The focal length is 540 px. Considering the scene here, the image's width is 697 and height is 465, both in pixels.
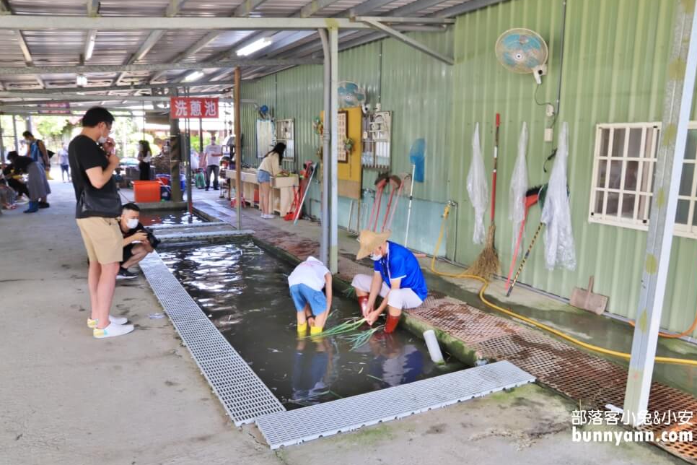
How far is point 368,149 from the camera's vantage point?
912cm

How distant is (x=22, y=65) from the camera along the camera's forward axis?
408 inches

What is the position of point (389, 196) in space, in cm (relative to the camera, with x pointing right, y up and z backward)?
(65, 57, -856)

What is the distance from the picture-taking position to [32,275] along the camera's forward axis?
21.8 feet

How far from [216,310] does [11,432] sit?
2788 mm

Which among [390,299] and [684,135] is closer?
[684,135]

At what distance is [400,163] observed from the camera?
8263 mm

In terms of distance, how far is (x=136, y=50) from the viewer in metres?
9.17

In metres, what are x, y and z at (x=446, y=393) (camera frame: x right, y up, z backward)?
(0.65, -1.07, -3.59)

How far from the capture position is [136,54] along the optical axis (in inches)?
374

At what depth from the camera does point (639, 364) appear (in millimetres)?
3040

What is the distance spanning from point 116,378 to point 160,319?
134 centimetres

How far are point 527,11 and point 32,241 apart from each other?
809cm

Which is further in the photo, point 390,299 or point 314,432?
point 390,299

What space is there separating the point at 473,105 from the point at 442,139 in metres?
0.77

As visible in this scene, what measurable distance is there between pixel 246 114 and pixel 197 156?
7054 mm

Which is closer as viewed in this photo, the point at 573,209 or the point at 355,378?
the point at 355,378

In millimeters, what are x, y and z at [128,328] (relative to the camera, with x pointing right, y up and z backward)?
(-1937, -843, -4740)

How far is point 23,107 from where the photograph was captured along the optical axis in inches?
737

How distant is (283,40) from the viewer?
29.3 ft

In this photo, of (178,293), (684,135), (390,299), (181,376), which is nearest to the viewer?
(684,135)

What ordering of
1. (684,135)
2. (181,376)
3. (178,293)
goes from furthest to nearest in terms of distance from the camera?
(178,293) > (181,376) > (684,135)

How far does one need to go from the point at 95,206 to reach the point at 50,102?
1607cm
